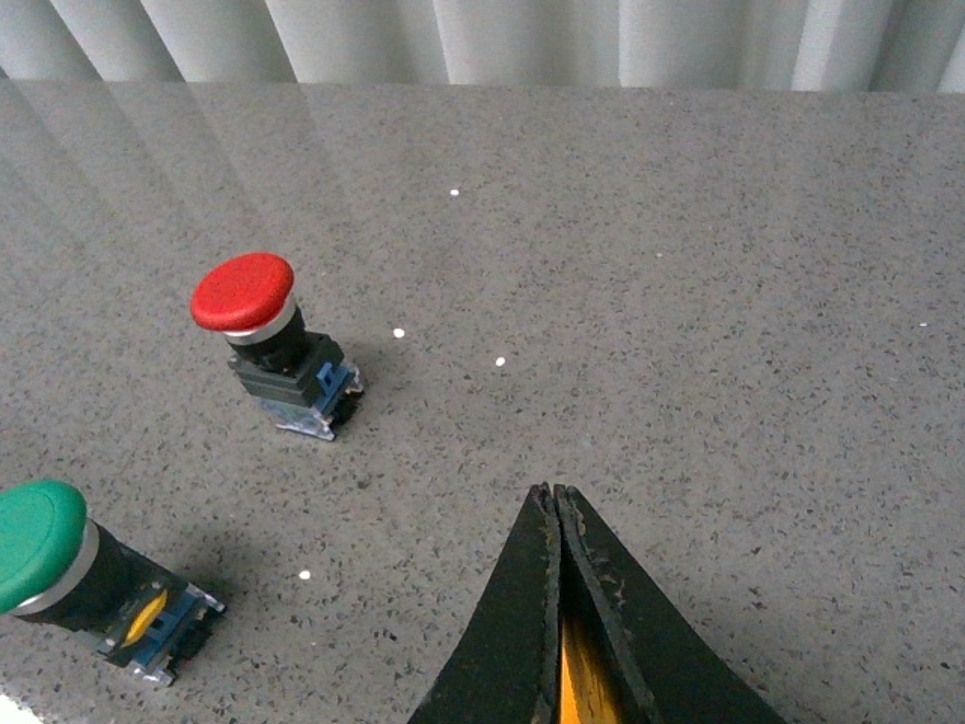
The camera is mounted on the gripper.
The green-capped button seen at [45, 512] lies at roughly 16 cm from the camera.
Measured across, the red-capped button seen at [243, 294] comes to 4 cm.
